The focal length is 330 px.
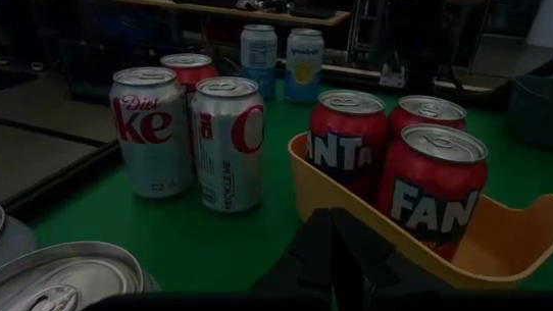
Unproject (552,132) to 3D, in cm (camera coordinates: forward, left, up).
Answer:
(48.5, -43.1, 3.7)

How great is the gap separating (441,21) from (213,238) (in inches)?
21.96

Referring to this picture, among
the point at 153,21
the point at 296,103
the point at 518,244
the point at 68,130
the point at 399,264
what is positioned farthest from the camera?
the point at 153,21

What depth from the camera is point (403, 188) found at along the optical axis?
0.670 ft

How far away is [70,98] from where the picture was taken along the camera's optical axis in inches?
123.02

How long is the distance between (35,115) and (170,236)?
305.3cm

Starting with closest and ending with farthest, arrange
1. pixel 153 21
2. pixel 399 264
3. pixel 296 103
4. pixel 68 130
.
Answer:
pixel 399 264, pixel 296 103, pixel 68 130, pixel 153 21

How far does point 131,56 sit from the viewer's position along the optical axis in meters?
2.80

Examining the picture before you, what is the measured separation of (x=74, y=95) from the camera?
125.69 inches

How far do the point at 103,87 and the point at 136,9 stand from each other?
777mm

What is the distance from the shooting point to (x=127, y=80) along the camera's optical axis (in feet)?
0.98

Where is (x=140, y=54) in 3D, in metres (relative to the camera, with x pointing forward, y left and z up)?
(2.741, 1.083, 0.806)

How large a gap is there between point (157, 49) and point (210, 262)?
105.19 inches

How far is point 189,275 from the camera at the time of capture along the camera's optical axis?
0.27m

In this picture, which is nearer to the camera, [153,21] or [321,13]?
[321,13]

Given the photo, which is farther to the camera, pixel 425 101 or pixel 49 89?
pixel 49 89

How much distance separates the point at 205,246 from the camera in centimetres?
29.4

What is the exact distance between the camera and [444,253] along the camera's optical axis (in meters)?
0.22

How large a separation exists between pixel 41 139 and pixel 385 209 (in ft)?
9.07

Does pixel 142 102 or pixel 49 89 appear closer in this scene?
pixel 142 102

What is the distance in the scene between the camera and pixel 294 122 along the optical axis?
53.7cm

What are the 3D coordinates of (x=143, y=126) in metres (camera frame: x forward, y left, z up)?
(0.304, 0.118, 0.025)

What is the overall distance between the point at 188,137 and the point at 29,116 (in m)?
3.02
